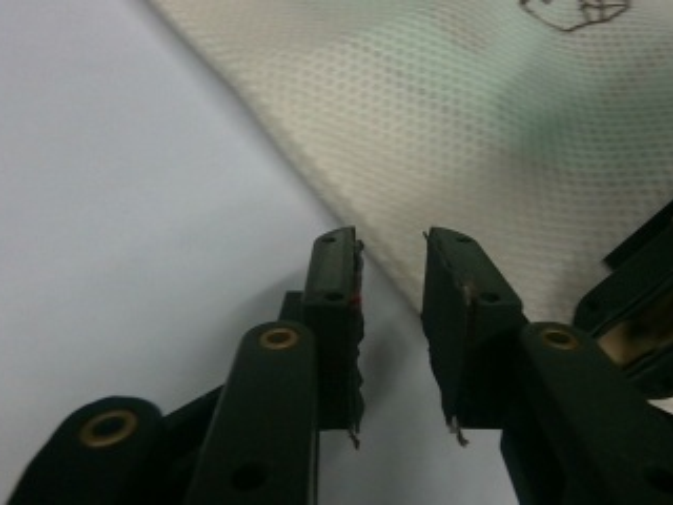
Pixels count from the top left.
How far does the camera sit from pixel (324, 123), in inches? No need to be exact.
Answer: 6 inches
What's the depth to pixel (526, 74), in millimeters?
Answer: 175 millimeters
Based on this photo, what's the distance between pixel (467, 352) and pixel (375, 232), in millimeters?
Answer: 70 millimeters
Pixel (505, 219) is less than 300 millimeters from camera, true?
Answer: Yes
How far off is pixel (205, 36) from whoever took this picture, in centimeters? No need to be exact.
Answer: 17 centimeters
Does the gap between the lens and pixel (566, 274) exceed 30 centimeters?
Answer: No
